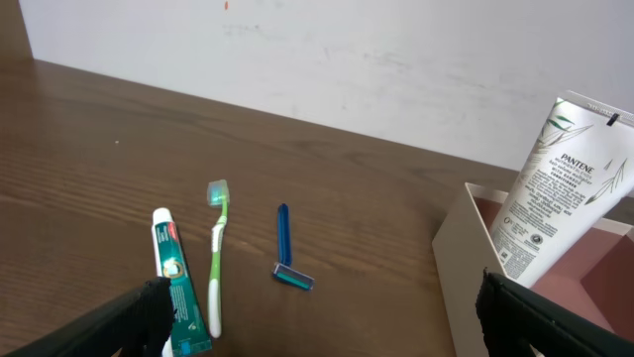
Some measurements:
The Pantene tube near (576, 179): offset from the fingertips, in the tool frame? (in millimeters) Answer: Right by 184 mm; down by 29 mm; forward by 135 mm.
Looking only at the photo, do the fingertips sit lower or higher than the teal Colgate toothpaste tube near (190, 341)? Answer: Higher.
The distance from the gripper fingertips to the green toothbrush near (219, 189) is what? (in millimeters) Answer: 299 mm.
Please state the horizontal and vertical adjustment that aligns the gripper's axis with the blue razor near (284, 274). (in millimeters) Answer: Left by 32 mm; down by 139 mm.
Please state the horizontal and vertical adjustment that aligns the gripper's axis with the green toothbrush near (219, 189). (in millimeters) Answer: Left by 116 mm; down by 102 mm.
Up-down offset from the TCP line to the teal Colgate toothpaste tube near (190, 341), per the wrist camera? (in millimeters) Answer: Down by 135 mm.
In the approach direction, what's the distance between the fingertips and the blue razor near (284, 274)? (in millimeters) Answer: 159 mm.
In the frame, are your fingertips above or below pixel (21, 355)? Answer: Above.
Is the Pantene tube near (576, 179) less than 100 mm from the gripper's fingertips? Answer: No.
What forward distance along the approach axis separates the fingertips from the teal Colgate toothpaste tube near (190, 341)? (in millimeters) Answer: 85 mm.
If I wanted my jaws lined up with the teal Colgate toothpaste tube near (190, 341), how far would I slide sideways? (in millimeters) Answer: Left by 93 mm.
